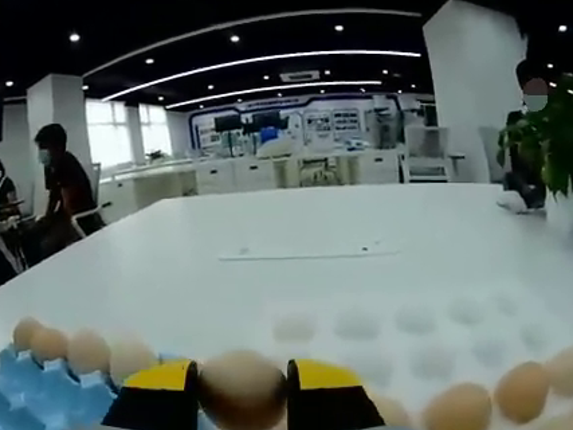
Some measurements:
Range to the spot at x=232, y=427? Somewhere near 0.087 m.
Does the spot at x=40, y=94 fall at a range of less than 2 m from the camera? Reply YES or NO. NO
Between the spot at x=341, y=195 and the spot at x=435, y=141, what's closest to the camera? Looks like the spot at x=341, y=195.
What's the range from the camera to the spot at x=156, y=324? It's about 0.276 m away.
